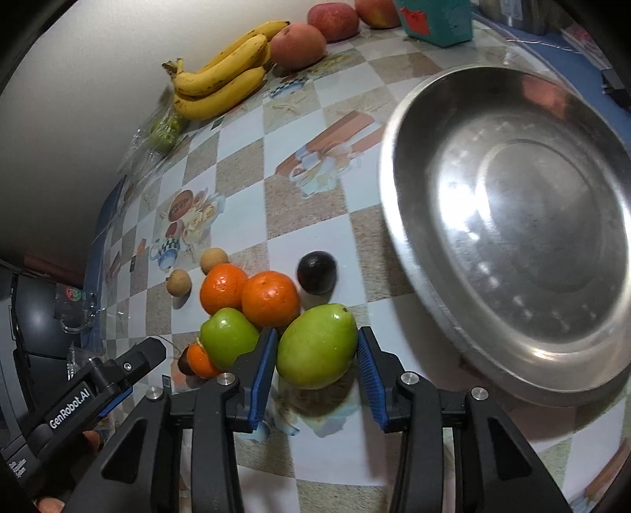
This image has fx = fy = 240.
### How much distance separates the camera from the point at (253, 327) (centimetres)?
14

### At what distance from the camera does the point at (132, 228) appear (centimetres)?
32

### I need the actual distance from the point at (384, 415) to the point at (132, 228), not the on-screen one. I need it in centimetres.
44

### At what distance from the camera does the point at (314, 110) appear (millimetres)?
198

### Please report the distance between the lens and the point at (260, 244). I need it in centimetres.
19

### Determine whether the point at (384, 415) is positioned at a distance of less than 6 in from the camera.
yes

